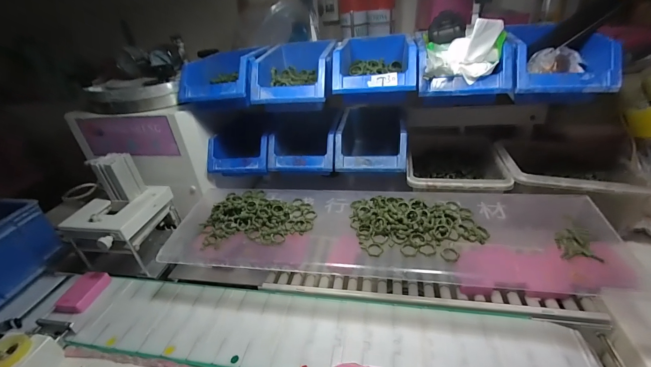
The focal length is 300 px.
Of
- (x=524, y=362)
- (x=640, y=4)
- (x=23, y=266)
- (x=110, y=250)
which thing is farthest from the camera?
(x=640, y=4)

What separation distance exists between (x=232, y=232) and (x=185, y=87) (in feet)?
0.858

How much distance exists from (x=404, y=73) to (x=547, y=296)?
0.373m

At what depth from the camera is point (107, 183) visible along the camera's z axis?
0.531 m

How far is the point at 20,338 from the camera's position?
39.4 cm

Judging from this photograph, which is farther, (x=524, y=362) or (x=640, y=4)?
(x=640, y=4)

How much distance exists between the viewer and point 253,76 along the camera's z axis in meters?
0.489

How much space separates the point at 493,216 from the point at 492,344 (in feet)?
0.545

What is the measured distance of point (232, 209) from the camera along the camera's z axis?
0.470 meters

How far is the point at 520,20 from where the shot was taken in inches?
25.41

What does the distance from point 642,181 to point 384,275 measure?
415 mm

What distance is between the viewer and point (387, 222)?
414 mm

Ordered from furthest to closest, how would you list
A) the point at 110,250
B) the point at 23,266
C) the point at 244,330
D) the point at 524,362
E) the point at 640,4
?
the point at 640,4
the point at 23,266
the point at 110,250
the point at 244,330
the point at 524,362

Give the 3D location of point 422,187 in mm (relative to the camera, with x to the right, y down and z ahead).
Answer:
(159, 7, 498)

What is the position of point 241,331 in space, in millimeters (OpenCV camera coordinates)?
(-116, 205, 422)

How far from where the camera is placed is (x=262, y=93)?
48.9cm

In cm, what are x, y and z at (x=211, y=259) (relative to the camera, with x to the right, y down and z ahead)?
(-16.6, 11.0, 44.2)

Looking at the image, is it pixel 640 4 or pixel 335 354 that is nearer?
pixel 335 354

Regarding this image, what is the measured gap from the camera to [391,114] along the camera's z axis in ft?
2.116

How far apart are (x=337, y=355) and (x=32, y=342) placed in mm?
391

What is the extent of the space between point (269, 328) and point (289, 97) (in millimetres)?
341

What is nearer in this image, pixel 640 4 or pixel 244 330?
pixel 244 330

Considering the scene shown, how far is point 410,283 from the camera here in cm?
47.8
